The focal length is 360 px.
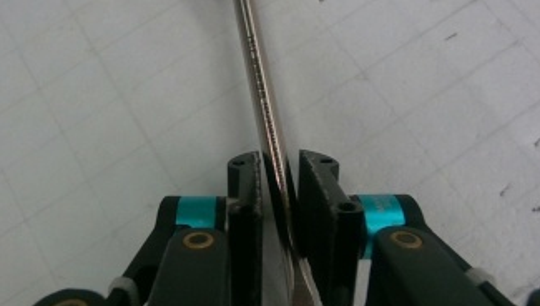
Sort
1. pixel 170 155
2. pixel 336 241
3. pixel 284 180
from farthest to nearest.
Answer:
pixel 170 155, pixel 284 180, pixel 336 241

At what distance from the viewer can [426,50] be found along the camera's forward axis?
0.124 metres

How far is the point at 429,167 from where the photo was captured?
114mm

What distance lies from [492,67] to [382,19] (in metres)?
0.038

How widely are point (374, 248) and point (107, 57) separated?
10.8 centimetres

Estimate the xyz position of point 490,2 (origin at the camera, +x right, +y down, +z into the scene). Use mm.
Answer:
(73, -50, 128)

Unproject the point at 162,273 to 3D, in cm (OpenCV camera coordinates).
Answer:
(-1.7, 1.9, 5.6)

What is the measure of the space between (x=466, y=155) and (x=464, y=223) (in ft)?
0.069

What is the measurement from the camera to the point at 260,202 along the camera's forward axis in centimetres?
7.8

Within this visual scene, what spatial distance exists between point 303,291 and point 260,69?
2.69 inches

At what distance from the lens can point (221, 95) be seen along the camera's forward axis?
121mm

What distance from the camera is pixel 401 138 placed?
117mm

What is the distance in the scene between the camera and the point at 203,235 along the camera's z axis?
67mm

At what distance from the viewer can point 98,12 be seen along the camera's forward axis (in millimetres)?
129

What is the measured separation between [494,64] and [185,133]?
0.102m

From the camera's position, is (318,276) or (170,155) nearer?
(318,276)

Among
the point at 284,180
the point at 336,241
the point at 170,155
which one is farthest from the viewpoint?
the point at 170,155

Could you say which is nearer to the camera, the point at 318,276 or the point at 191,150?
the point at 318,276

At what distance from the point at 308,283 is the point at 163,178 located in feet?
0.183

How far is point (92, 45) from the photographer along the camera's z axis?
0.126 m

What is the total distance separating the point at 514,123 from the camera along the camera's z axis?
118mm

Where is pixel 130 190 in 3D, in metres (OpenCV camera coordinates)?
(-0.045, 0.012, 0.113)

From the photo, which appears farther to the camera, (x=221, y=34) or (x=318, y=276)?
(x=221, y=34)
